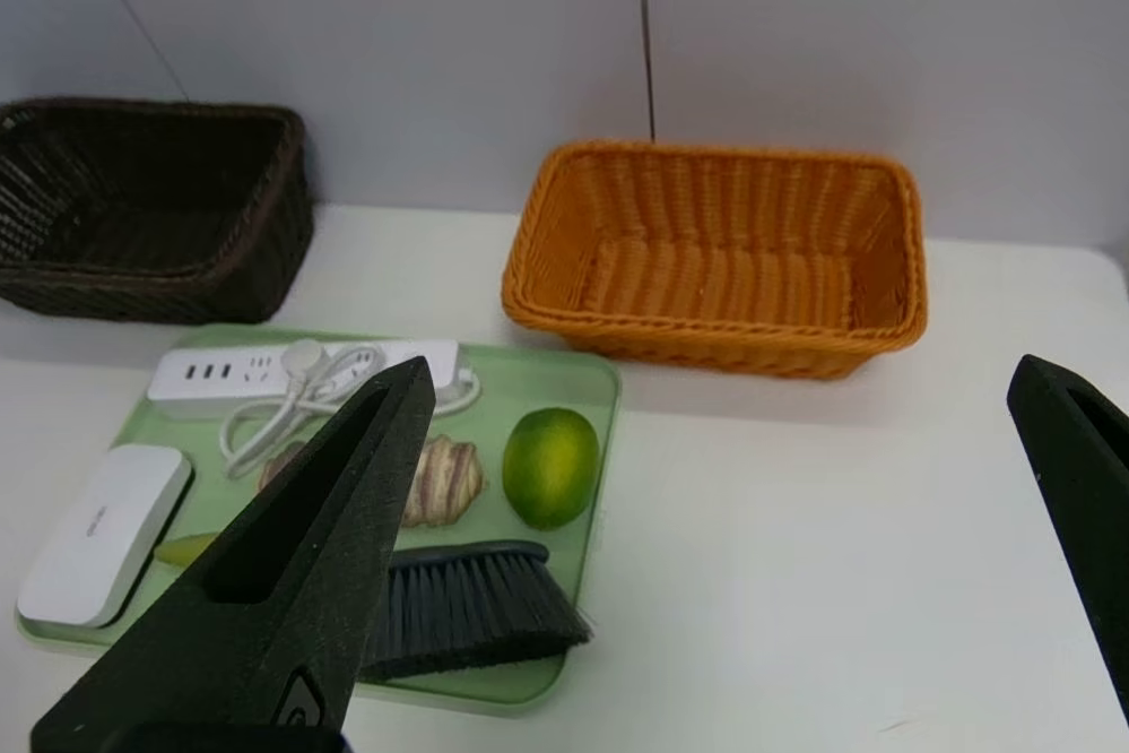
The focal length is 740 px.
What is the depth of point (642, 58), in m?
0.54
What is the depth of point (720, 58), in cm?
53.2
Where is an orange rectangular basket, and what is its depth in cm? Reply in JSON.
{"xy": [708, 256], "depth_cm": 63.2}
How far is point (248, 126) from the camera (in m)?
0.61
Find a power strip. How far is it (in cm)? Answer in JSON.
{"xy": [210, 380], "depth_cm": 54.8}
